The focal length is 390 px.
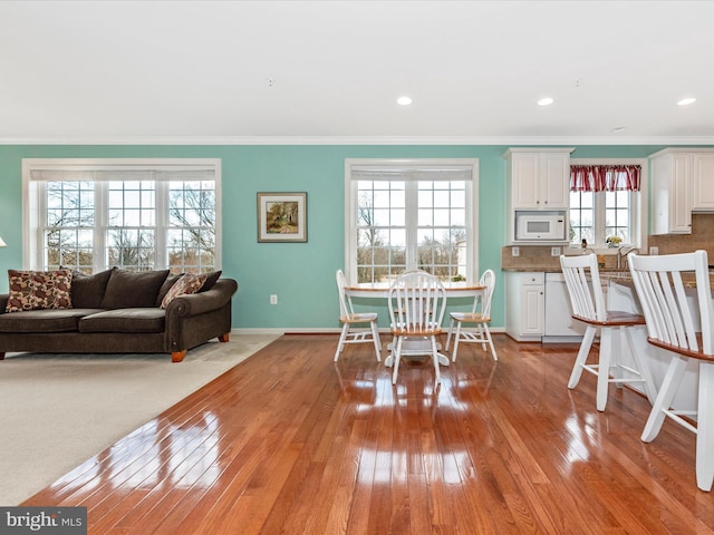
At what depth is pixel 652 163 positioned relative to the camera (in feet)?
16.6

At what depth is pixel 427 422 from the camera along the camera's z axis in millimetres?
2275

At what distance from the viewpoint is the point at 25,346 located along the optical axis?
12.4 ft

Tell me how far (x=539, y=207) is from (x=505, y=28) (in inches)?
101

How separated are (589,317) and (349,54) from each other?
2575mm

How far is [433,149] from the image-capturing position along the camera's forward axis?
5.12m

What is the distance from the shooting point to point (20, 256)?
521 centimetres

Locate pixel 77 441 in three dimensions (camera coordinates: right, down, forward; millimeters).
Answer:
(-1467, 916, 2057)

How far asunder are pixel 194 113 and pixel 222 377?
2873 mm

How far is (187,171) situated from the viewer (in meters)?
5.23

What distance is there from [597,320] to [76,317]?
4.46m

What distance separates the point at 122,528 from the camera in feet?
4.47

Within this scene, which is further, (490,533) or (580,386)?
(580,386)

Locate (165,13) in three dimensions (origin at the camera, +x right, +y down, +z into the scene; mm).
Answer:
(-1242, -1647, 2543)

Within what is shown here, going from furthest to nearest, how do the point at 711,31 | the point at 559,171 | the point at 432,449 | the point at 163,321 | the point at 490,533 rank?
the point at 559,171 > the point at 163,321 > the point at 711,31 > the point at 432,449 > the point at 490,533

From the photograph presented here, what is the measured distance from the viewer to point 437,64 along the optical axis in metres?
3.17

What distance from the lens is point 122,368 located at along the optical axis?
3.51m

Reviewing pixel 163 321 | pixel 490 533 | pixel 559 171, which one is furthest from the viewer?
pixel 559 171

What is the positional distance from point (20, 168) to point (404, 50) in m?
5.31

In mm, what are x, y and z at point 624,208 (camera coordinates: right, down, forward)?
(3522, -772, 5164)

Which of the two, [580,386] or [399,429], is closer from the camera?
[399,429]

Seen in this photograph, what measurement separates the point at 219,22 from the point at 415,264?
352 cm

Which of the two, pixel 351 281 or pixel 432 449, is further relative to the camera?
pixel 351 281
